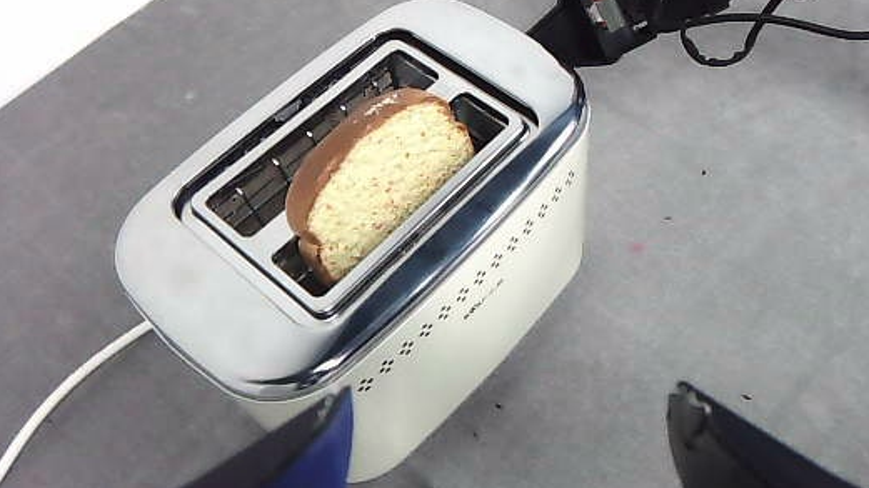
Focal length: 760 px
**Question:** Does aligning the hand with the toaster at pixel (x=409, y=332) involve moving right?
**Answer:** no

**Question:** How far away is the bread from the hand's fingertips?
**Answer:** 25.9cm

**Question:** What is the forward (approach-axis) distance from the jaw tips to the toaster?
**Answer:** 22.4cm

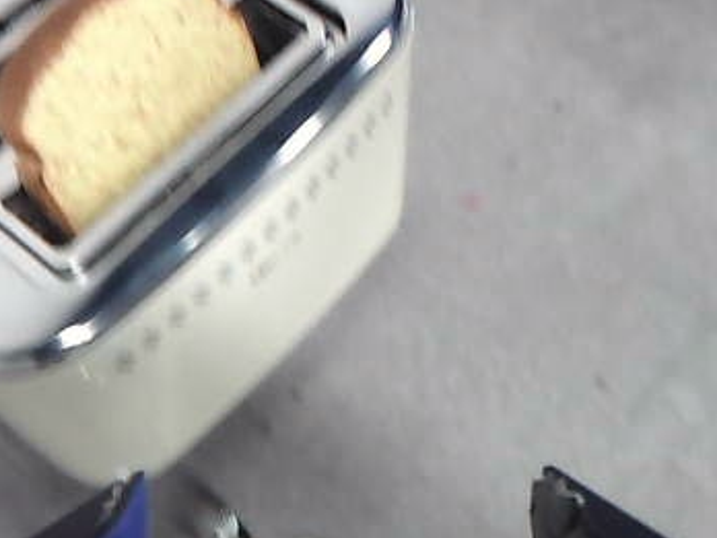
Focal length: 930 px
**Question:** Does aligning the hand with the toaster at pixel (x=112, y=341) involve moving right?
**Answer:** no

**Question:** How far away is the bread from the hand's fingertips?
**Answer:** 26.2cm

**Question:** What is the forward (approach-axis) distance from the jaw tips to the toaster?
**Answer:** 21.2cm

